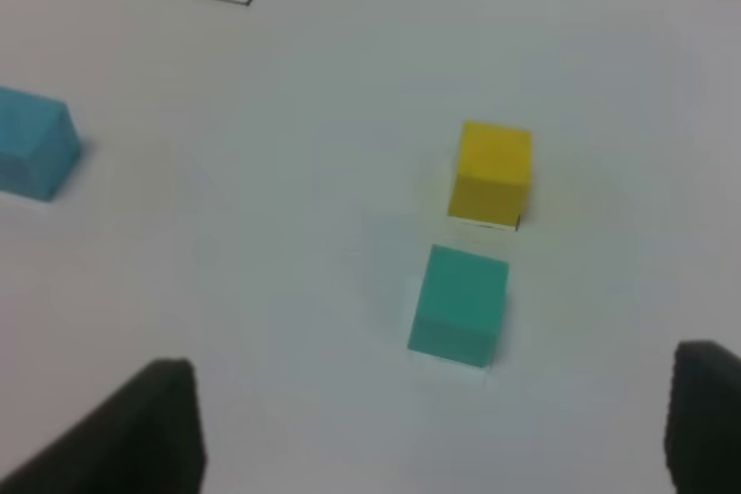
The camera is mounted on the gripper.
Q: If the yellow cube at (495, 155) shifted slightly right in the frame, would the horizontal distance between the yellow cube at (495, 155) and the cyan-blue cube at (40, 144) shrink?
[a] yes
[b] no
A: b
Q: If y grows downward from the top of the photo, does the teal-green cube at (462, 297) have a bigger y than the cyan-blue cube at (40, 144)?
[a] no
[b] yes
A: b
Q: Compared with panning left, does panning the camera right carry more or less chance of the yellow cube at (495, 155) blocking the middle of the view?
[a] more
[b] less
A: a
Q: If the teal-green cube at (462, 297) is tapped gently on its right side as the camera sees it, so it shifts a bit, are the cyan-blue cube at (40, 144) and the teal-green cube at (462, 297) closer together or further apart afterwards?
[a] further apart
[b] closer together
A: b
